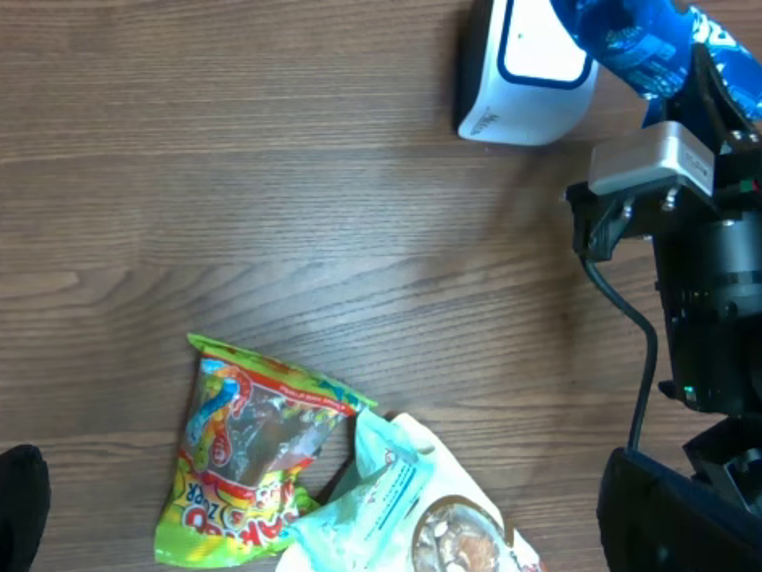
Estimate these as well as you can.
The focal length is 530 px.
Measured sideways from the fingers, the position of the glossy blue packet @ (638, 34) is 0.173 meters right.
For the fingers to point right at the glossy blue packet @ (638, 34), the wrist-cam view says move up.
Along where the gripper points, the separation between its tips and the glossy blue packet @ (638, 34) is 0.241 meters.
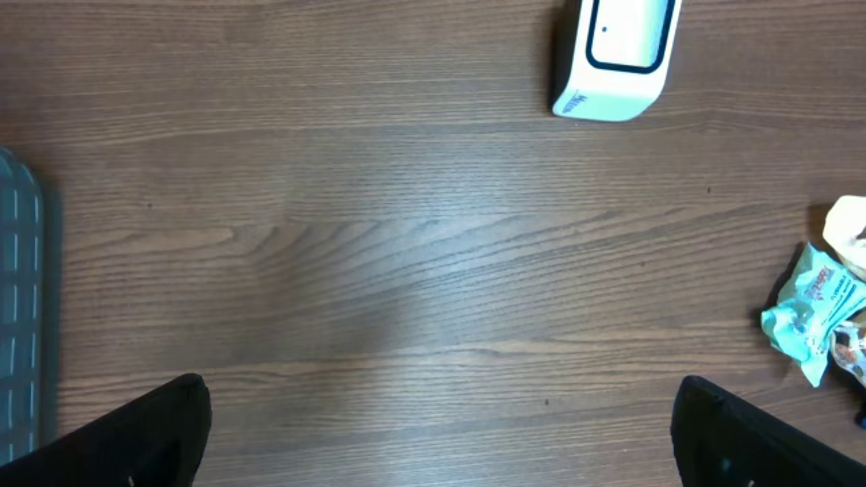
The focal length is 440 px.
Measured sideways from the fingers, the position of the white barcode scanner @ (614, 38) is 0.154 meters right.
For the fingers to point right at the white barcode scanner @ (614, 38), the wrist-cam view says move up.
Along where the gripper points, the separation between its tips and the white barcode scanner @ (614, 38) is 0.346 meters.
